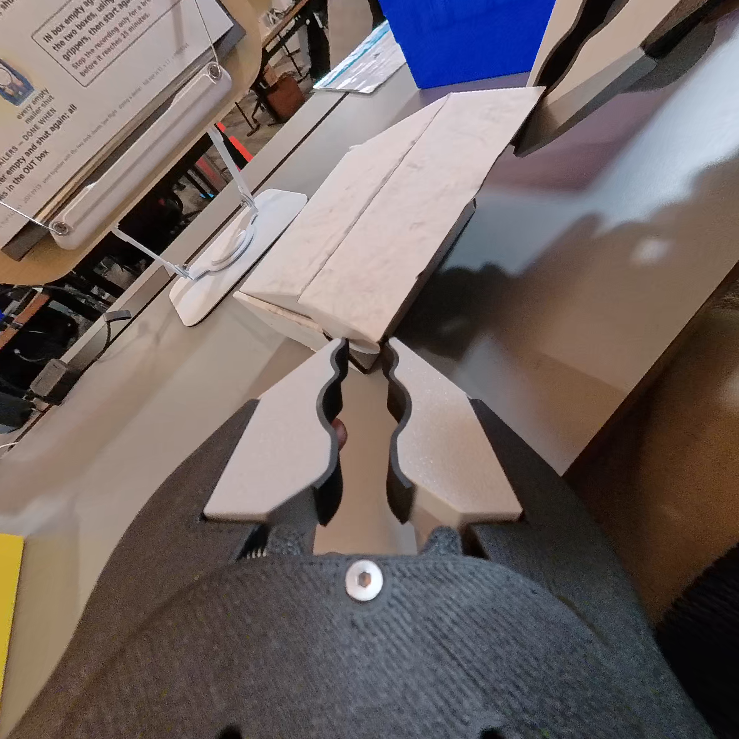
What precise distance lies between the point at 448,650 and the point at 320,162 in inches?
20.85

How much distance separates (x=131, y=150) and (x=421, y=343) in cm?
29.6

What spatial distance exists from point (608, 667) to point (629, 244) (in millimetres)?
192

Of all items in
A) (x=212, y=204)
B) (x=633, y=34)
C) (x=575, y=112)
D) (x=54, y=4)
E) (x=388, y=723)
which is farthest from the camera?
(x=212, y=204)

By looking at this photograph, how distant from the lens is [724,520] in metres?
0.15

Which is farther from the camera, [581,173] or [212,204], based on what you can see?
[212,204]

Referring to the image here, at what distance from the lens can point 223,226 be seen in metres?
0.52

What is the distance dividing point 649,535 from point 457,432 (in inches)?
6.51

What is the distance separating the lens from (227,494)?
0.221 feet

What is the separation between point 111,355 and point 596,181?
0.61 metres

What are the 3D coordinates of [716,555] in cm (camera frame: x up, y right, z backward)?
(-8.8, 16.4, -14.6)

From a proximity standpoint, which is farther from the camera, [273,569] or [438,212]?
[438,212]

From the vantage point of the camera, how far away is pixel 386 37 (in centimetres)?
58.2

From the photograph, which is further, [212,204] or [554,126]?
[212,204]

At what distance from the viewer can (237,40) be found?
0.932 ft

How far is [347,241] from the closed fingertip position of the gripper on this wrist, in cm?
5.1

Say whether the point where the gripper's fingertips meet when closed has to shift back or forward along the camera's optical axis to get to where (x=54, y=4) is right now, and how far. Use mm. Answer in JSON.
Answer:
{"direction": "forward", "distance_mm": 85}

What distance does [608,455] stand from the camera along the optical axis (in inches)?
7.67

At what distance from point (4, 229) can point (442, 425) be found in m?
0.38

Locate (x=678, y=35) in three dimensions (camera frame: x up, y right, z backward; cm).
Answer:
(12.4, 11.5, -11.6)

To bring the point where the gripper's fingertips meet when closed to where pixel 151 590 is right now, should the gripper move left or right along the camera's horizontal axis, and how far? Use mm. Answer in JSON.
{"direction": "left", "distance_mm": 37}

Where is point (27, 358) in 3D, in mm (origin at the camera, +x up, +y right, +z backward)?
(52, -1562, -1416)

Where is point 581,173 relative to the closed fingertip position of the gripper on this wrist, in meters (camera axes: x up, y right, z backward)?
(0.113, 0.138, -0.049)

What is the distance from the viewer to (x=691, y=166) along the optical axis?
167 mm

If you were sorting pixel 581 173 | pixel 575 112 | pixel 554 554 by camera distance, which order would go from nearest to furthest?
pixel 554 554, pixel 575 112, pixel 581 173

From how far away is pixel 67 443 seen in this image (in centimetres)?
39.1

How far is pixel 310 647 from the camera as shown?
4.3 centimetres
